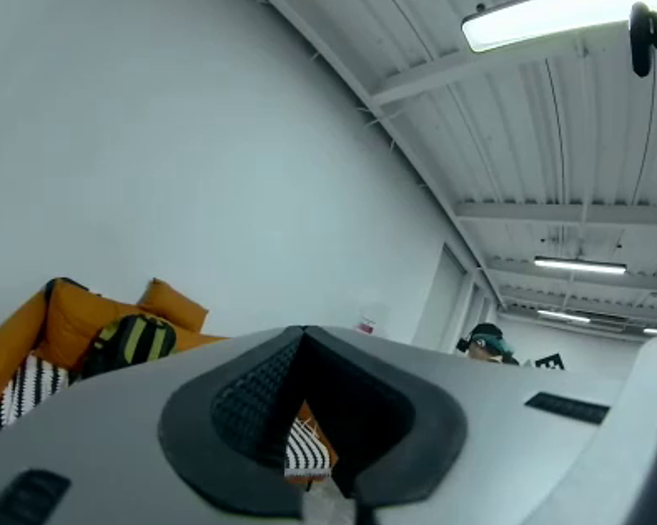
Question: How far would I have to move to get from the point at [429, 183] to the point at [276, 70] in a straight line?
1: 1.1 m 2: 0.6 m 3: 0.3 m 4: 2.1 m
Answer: 4: 2.1 m

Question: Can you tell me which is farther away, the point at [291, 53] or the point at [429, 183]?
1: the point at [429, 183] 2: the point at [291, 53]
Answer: 1: the point at [429, 183]

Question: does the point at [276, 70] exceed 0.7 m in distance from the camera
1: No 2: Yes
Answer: 2: Yes

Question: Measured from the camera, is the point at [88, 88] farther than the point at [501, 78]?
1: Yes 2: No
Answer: 2: No

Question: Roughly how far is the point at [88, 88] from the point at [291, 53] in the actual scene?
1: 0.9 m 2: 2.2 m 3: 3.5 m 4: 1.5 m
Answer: 4: 1.5 m

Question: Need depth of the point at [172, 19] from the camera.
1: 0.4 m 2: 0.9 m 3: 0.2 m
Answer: 2: 0.9 m

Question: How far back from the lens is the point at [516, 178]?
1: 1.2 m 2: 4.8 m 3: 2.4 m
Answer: 3: 2.4 m

